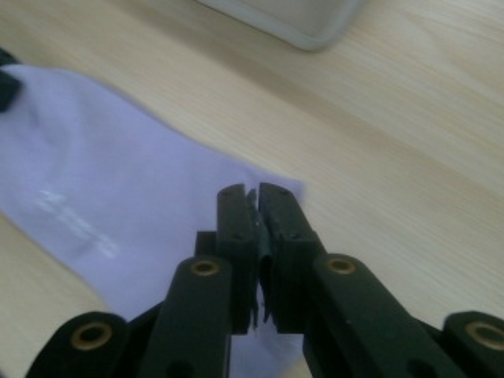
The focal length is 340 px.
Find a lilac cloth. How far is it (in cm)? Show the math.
Position in the image: (103, 183)
Edges: (71, 267), (147, 113)
Span in pixels = sqrt((147 - 71)**2 + (267 - 113)**2) = 172 px
Real span ~ 8.5 cm
Distance from the camera = focal length * real span / span in pixels = 340 * 8.5 / 172 = 16.8 cm
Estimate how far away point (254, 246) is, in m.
0.074
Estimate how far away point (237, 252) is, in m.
0.073
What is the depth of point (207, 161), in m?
0.168
